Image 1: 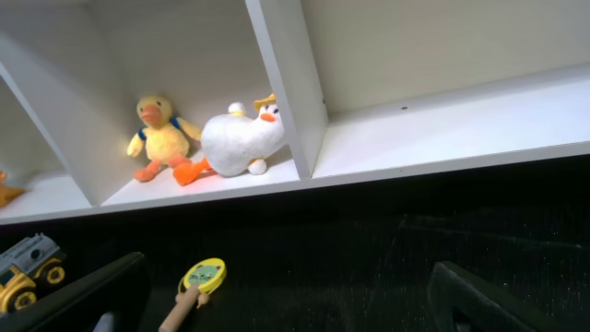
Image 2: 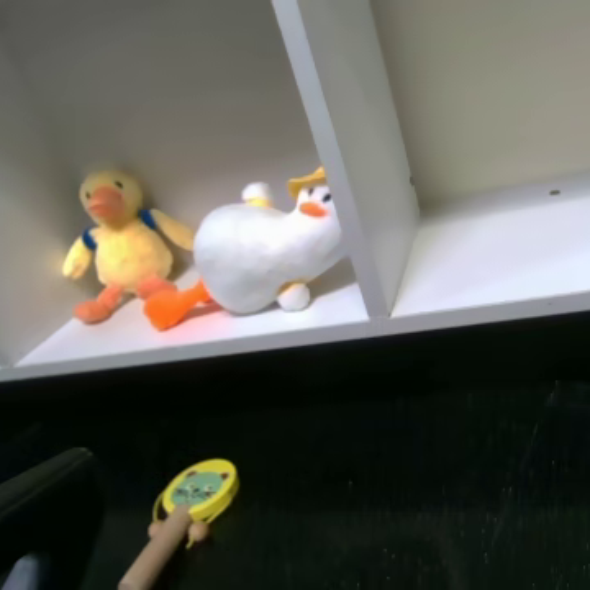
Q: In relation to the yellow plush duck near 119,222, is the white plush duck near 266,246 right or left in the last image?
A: Right
